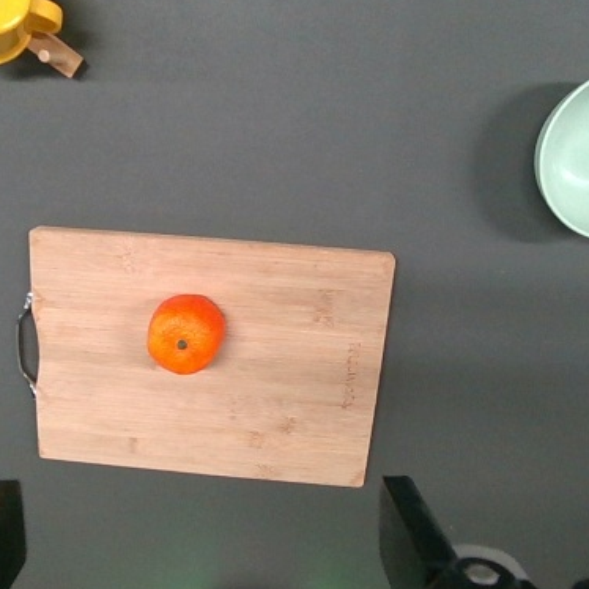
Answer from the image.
Prompt: Is the bright orange at (186, 328) at most 0.6 inches off-axis relative to the gripper? Answer yes or no.
Response: No.

Prompt: As seen from the wrist camera, should the wooden cutting board at (281, 407) be pushed left or right so that it lines up with the gripper?
Response: Left.

Prompt: Say the robot moves its gripper 19 inches forward in the direction it's pointing. Would the fingertips end up past where they'd be level with the bright orange at (186, 328)? Answer yes or no.
Response: Yes.

